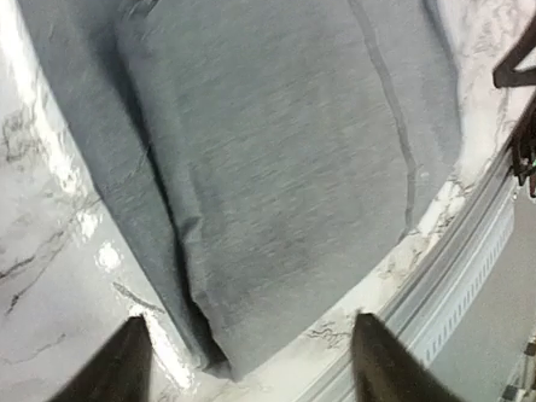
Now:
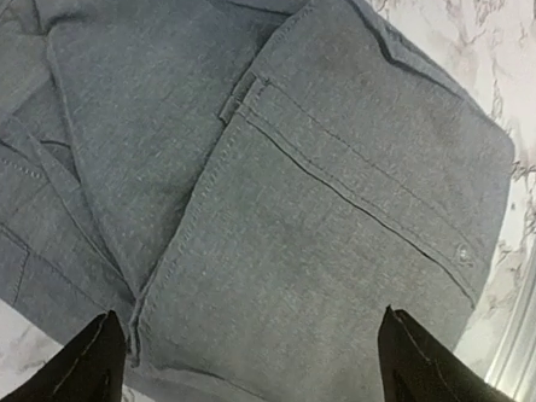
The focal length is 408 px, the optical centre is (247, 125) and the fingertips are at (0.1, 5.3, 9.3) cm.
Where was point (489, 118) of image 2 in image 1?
[458, 110]
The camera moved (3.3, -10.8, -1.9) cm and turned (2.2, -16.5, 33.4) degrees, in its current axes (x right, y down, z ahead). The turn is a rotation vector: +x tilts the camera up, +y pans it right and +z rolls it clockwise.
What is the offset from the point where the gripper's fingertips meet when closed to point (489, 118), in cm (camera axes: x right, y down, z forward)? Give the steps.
In image 1: (458, 110)
Lens distortion: too large to triangulate
Depth ≈ 26.6 cm
Right of the camera ≈ 17.9 cm
Down from the camera ≈ -0.5 cm
From the fingertips = (right, down, depth) - fingertips = (17.9, -0.5, 26.6) - (0.1, 5.3, 9.3) = (17.8, -5.8, 17.3) cm
Between the fingers? no
